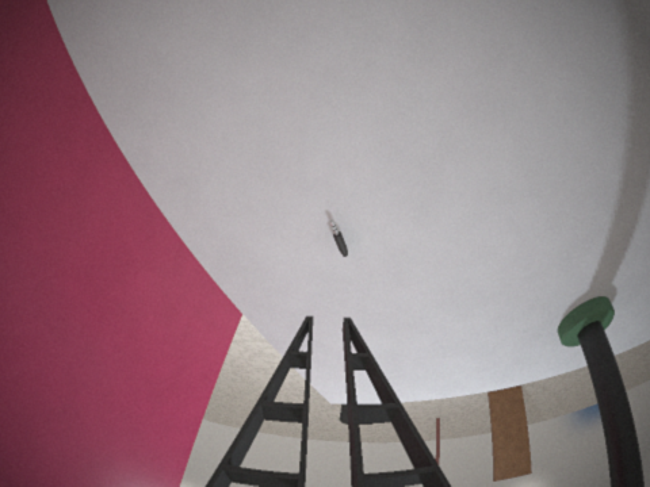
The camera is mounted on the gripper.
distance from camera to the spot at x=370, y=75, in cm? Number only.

15.2

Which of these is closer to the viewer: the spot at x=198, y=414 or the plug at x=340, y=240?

plug at x=340, y=240

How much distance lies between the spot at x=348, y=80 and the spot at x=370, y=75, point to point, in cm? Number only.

1.4

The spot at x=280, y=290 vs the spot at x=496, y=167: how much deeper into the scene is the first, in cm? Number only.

12.3

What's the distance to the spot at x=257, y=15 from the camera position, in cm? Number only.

13.2

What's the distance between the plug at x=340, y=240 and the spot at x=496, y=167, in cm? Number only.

13.5

